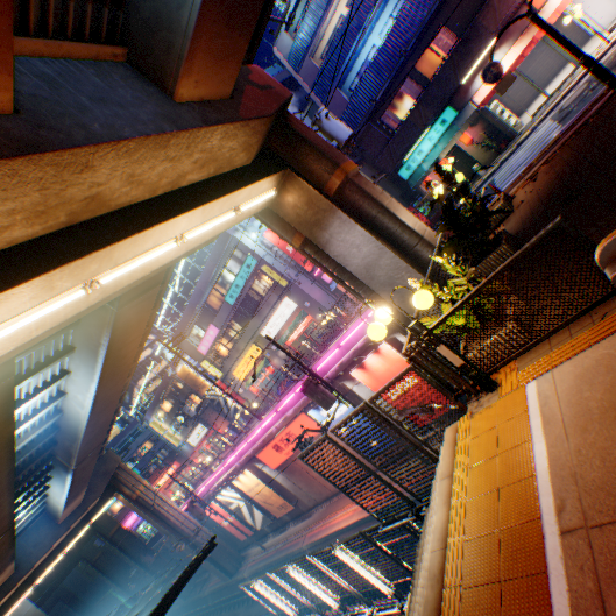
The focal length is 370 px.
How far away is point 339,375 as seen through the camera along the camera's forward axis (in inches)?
751

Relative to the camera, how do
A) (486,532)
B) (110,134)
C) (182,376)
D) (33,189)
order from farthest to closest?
(182,376) > (110,134) > (33,189) > (486,532)

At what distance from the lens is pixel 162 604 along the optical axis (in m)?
11.7

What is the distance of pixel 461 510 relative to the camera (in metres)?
4.26

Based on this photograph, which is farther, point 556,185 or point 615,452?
point 556,185

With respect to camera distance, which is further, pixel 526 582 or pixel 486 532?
pixel 486 532

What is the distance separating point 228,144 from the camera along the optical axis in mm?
9088

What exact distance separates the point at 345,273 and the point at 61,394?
13.3 m

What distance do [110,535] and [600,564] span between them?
162 ft

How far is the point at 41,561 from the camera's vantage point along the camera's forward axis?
2584 cm

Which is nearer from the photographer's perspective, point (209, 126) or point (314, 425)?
point (209, 126)

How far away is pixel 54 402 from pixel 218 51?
48.9ft

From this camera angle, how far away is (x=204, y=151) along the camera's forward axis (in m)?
8.33

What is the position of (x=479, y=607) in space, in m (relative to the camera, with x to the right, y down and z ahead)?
(1.54, 2.70, 3.24)

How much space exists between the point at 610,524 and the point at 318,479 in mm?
23401

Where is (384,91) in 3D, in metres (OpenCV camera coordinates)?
(4.22, -11.88, 21.19)

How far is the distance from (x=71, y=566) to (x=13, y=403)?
53200mm

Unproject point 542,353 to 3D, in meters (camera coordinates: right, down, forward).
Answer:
(3.19, 0.63, 5.09)

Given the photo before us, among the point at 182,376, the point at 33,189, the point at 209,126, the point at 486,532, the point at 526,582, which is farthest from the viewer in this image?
the point at 182,376

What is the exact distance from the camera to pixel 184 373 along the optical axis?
4654cm

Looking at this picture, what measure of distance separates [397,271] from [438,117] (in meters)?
14.1

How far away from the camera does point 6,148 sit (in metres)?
4.61

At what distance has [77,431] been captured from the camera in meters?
17.6
